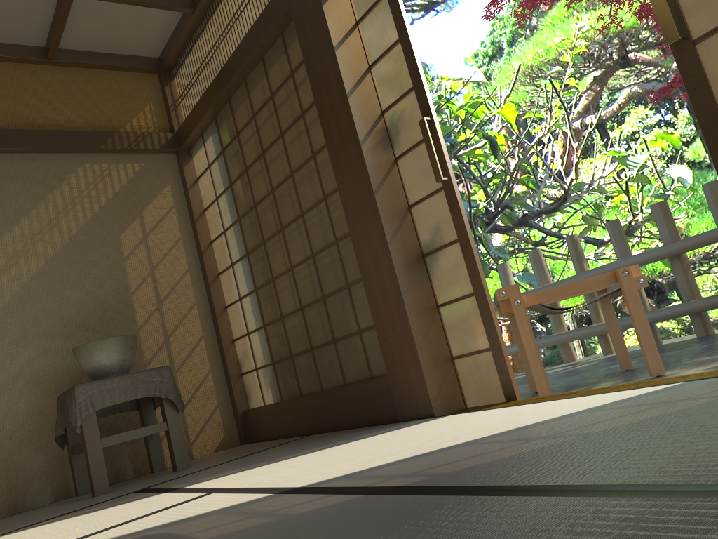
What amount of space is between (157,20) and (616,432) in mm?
4184

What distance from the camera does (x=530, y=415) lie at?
1.97 meters

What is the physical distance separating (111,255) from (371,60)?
90.6 inches

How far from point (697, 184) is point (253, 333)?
19.6ft

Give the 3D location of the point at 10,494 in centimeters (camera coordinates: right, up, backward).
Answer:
(-199, -128, -355)

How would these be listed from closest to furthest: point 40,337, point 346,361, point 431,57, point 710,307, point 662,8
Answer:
point 662,8 < point 346,361 < point 40,337 < point 710,307 < point 431,57

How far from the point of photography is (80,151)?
4.31m

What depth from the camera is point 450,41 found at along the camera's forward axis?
9114mm

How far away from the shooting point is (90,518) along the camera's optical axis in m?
2.32

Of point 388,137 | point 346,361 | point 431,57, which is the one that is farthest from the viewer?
point 431,57

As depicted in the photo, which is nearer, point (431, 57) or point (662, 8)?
point (662, 8)

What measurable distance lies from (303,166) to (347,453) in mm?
1814

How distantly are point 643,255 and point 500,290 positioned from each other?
2.13m

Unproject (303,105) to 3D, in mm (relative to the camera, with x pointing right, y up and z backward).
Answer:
(-310, 910, -3455)

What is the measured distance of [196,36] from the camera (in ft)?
14.5

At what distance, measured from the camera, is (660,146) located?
7722 mm

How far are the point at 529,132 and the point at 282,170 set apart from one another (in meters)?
5.76

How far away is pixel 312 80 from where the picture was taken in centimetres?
320

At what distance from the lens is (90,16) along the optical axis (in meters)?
4.15

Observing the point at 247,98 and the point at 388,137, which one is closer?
the point at 388,137

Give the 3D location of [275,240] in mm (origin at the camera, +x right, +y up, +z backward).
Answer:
(-516, 181, -3861)

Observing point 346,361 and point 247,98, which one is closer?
point 346,361

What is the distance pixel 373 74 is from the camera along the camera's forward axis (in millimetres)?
3120
